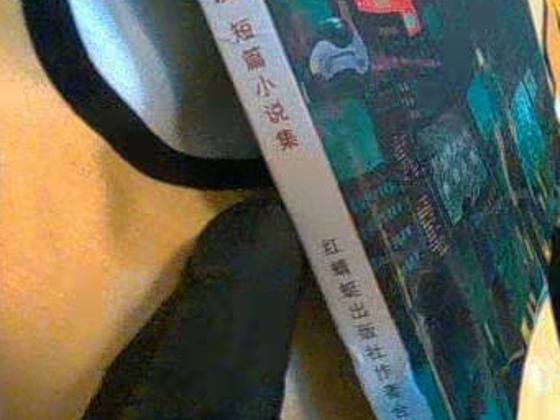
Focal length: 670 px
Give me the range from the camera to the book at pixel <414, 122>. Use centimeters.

12.3 cm

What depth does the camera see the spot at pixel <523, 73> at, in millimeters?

190 mm

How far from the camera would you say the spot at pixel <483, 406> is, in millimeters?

127 mm

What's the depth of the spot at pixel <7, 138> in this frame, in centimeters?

8.6 cm

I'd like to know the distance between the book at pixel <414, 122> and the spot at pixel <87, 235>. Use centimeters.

6.2 cm

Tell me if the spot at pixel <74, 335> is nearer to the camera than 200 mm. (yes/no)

Yes

